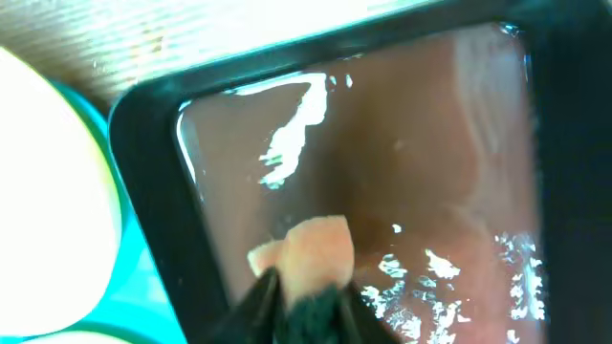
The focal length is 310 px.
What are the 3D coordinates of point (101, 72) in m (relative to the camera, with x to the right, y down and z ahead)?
(-0.108, -0.053, 0.165)

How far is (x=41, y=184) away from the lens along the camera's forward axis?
6.25 inches

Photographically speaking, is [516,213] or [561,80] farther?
[516,213]

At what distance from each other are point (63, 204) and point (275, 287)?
140mm

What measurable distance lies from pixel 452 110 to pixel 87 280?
0.688 ft

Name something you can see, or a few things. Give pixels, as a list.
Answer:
- orange sponge [311, 250]

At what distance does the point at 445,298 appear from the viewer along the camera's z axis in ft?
0.557

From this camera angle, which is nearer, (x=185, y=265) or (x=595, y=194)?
(x=595, y=194)

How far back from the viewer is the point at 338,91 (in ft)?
0.485

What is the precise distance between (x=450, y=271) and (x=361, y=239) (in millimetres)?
50

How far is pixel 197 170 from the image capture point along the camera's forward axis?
6.62 inches

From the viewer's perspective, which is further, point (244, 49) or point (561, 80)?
point (244, 49)

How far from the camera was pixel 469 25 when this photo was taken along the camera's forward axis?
0.131 m

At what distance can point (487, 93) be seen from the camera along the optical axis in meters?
0.139

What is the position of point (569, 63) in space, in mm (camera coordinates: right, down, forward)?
(98, -40, 114)

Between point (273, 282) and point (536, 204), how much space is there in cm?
14.0

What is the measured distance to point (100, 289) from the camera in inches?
6.68

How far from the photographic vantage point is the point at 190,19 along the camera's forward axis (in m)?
0.152
